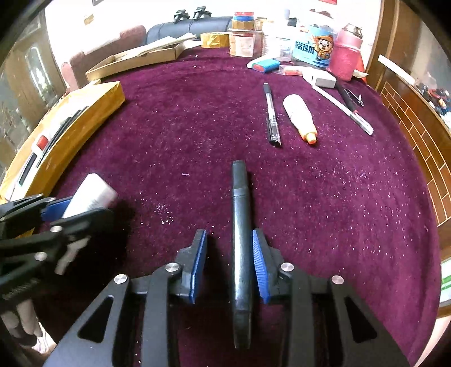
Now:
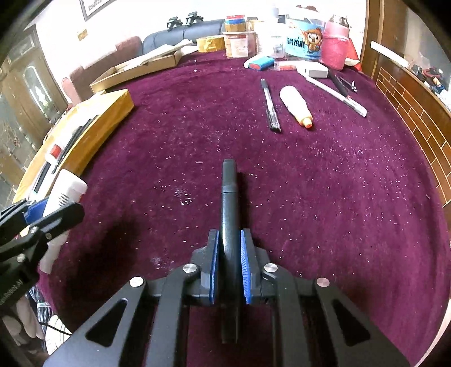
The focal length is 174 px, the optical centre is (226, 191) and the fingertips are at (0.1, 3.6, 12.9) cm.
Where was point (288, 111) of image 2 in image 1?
[291, 122]
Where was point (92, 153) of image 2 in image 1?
[76, 150]
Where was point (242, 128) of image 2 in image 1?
[238, 137]
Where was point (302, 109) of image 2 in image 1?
[306, 122]
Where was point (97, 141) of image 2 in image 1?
[82, 135]
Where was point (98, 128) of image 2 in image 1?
[85, 122]
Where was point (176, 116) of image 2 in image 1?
[167, 116]
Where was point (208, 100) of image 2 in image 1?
[204, 101]
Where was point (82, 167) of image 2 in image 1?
[65, 164]
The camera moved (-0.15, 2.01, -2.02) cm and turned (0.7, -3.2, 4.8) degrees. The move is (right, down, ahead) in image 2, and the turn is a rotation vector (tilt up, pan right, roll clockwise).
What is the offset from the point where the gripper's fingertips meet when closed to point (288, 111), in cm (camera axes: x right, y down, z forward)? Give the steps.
Same point in image 1: (291, 122)
Lens distortion: too large to triangulate
Estimated depth ~ 22.0 cm
Right of the camera ~ 8.9 cm
Down from the camera ~ -11.4 cm
From the fingertips = (right, down, depth) - fingertips = (8.9, -11.4, 22.0) - (0.1, 3.6, 12.9) = (8.8, -15.0, 9.1) cm
If I closed now, would that point be between the fingertips? no
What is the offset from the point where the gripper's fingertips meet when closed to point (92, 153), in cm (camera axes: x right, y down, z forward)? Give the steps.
Same point in image 1: (76, 150)
Lens distortion: too large to triangulate
Estimated depth ~ 21.3 cm
Right of the camera ~ -21.6 cm
Down from the camera ~ -6.0 cm
From the fingertips = (right, down, depth) - fingertips = (-21.6, -6.0, 21.3) - (0.1, 3.6, 12.9) = (-21.7, -9.6, 8.4) cm
If I closed now, would that point be between the fingertips? no
